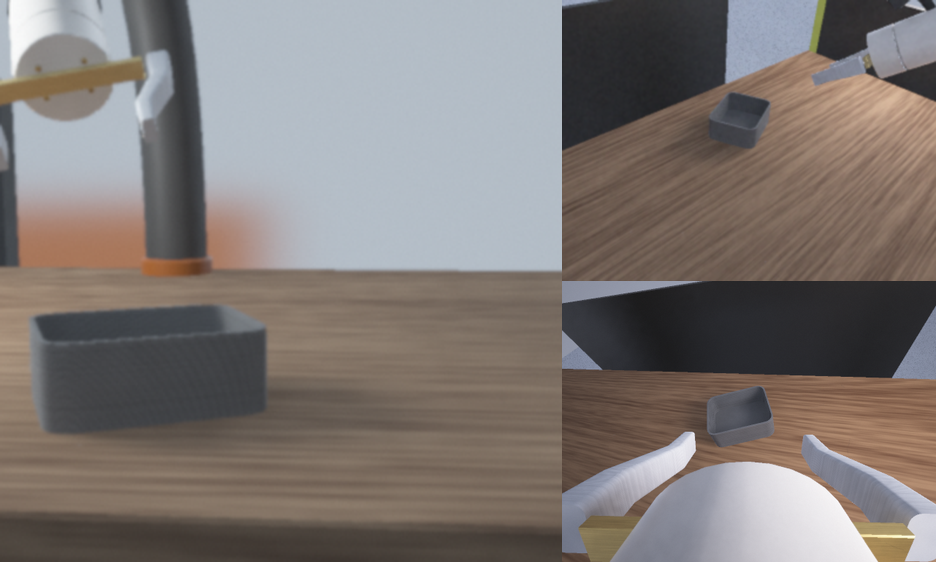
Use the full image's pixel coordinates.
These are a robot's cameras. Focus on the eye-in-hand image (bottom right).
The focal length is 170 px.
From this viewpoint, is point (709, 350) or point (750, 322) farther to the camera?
point (709, 350)

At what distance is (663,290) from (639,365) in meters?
0.574

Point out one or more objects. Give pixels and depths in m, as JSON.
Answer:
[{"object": "tray", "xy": [739, 415], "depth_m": 0.355}]

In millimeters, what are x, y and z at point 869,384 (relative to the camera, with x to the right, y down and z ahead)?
(246, -76, 346)

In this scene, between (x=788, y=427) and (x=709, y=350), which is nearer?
(x=788, y=427)

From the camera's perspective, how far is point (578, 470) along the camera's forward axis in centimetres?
34.6

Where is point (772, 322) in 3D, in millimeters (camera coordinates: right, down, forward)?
(90, -388, 662)

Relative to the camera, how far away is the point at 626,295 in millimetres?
735

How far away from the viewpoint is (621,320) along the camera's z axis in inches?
33.20

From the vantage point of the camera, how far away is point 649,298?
0.718 meters

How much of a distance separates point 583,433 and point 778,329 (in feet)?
2.326

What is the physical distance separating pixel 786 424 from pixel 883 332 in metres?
0.576

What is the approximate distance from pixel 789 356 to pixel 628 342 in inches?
35.39

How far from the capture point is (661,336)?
860 millimetres

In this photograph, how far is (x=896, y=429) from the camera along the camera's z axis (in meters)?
0.279

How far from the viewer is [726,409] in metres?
0.372

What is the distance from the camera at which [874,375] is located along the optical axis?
0.724 meters
